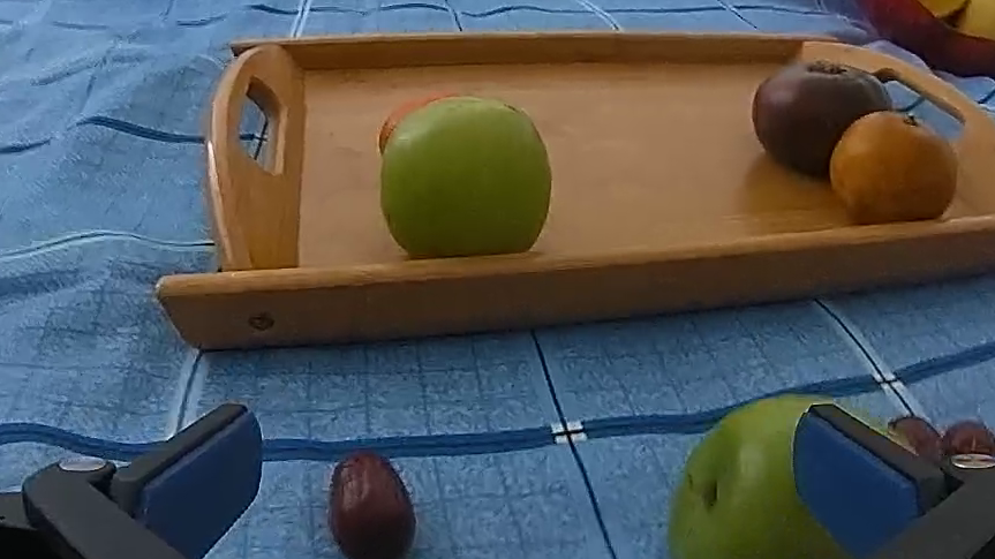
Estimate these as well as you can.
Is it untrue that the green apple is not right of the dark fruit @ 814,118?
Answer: No.
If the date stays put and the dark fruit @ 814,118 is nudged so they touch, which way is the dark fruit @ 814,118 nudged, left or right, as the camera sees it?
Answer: Left.
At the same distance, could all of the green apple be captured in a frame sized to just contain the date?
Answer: No.
